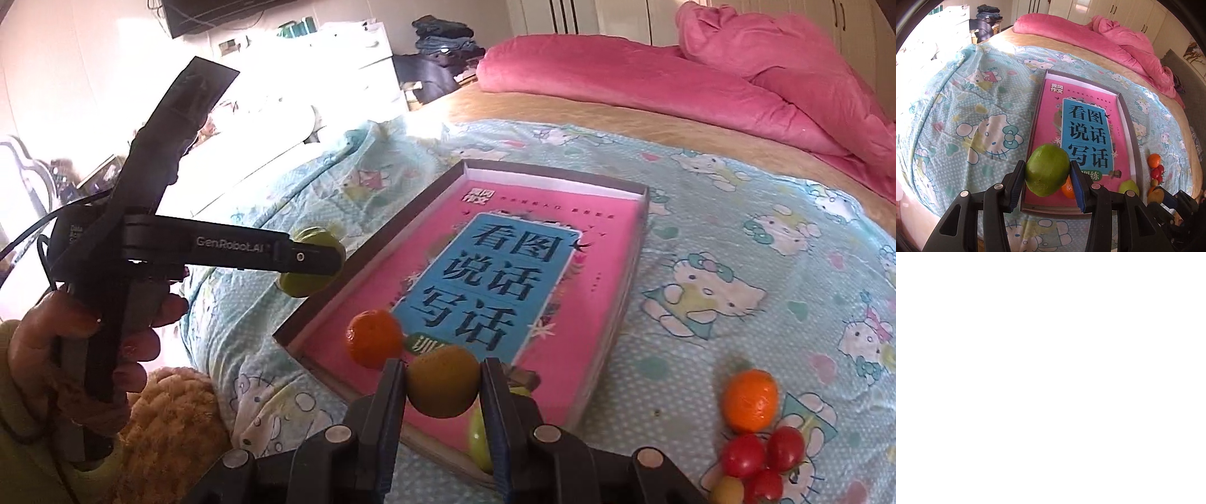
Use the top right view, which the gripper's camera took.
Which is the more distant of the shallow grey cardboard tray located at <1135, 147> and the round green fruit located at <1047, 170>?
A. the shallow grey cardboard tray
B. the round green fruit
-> A
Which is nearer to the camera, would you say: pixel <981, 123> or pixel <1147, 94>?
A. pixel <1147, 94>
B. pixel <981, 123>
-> B
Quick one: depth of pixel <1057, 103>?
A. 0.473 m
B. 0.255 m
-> B
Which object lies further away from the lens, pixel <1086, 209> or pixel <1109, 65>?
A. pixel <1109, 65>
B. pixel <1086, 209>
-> A
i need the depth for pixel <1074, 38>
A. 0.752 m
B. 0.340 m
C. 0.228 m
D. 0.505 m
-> D
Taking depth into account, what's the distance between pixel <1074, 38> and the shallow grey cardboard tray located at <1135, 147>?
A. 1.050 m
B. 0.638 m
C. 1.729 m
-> B
